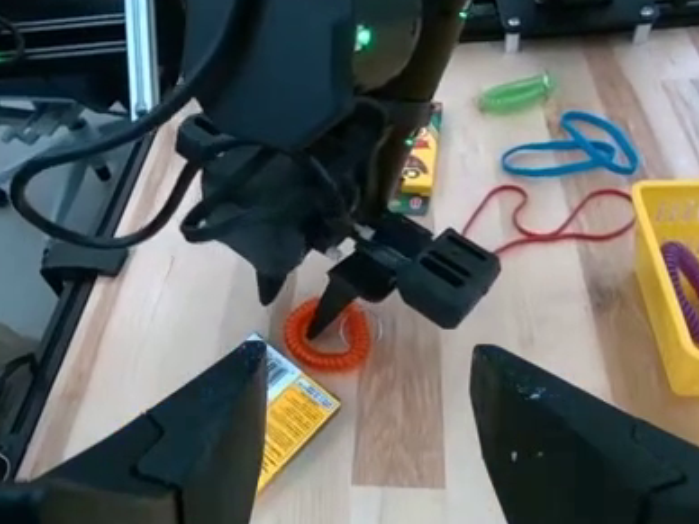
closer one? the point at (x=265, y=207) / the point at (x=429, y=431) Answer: point at (x=265, y=207)
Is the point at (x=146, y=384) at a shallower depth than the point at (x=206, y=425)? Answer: No.
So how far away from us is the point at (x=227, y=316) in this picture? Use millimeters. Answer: 364
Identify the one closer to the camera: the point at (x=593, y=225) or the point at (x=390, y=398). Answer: point at (x=390, y=398)
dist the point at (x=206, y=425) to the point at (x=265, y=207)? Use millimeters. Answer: 181
